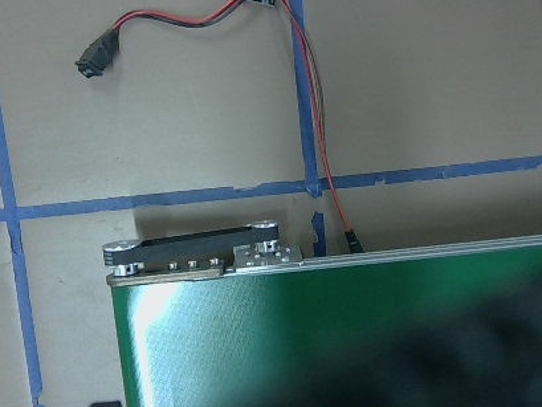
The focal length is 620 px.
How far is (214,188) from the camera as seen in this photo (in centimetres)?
49.0

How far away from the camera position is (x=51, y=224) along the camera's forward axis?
1.617 ft

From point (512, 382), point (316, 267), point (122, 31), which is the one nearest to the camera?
point (512, 382)

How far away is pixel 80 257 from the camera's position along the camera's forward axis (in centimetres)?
49.9

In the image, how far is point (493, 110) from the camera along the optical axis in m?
0.482

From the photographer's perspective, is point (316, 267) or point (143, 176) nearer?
point (316, 267)

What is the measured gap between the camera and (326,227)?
49.7cm

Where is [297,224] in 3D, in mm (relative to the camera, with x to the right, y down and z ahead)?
(21, 17, 497)

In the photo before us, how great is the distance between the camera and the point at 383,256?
42.1 centimetres

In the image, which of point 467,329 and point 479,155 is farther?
point 479,155

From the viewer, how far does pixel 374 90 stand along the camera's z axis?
0.477 metres

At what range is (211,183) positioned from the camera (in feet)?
1.603

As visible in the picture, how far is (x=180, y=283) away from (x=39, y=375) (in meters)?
0.197

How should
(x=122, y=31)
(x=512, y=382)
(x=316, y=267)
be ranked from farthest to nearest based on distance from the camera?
(x=122, y=31) > (x=316, y=267) > (x=512, y=382)

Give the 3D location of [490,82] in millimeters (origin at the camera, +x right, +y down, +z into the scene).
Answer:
(169, -93, 477)

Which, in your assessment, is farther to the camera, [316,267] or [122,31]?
[122,31]

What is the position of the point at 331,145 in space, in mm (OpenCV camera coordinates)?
(48, -46, 485)

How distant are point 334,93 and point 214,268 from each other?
166mm

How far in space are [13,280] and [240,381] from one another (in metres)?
0.212

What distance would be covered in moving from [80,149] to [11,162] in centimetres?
5.5

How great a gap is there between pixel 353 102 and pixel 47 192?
25.0cm

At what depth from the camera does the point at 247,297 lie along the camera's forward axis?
413 mm

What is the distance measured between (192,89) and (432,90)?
0.605 ft
